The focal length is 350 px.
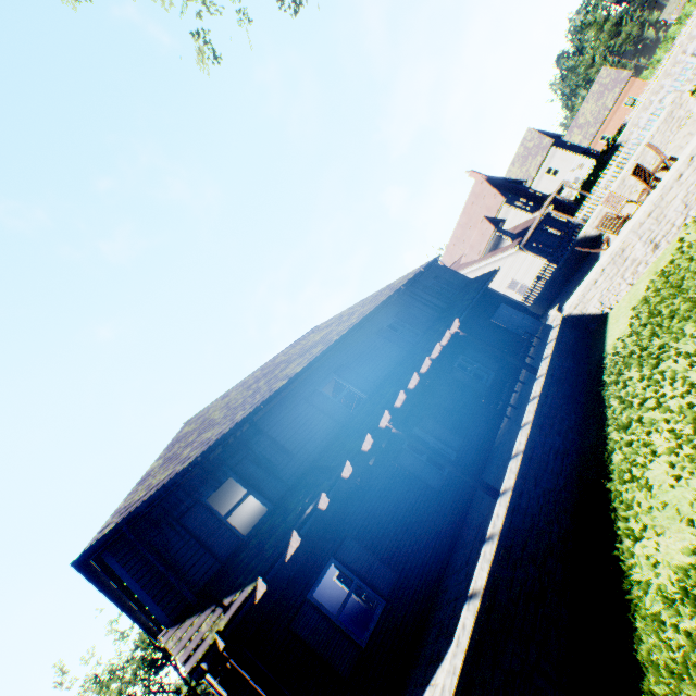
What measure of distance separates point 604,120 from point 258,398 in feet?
234

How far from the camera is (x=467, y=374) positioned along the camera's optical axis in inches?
573

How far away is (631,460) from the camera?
4652mm

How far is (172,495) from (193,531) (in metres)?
1.12

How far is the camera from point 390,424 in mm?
7953

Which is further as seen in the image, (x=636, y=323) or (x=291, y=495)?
(x=291, y=495)

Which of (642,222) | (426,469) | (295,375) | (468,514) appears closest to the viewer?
(642,222)

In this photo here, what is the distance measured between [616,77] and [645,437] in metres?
73.9

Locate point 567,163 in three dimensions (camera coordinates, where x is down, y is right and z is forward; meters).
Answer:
(-23.36, 27.77, 44.09)

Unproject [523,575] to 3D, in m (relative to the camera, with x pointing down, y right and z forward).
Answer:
(2.86, 2.20, 4.37)

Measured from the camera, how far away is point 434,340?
14234 mm

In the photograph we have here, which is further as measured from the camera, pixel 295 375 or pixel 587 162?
pixel 587 162

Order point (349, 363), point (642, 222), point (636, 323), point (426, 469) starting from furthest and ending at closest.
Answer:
point (349, 363), point (426, 469), point (642, 222), point (636, 323)

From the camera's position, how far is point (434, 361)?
32.6 ft

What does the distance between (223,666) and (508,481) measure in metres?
4.73

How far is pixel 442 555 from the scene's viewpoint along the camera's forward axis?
9203mm

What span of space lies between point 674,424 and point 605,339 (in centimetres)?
411

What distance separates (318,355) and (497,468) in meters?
7.12

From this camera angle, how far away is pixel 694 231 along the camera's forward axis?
6.52 m

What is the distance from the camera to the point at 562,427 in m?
6.38

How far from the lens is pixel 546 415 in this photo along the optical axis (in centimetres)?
652

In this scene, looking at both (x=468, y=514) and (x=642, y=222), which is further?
(x=468, y=514)

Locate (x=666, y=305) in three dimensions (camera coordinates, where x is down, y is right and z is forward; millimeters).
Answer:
(-728, 5392, 5898)
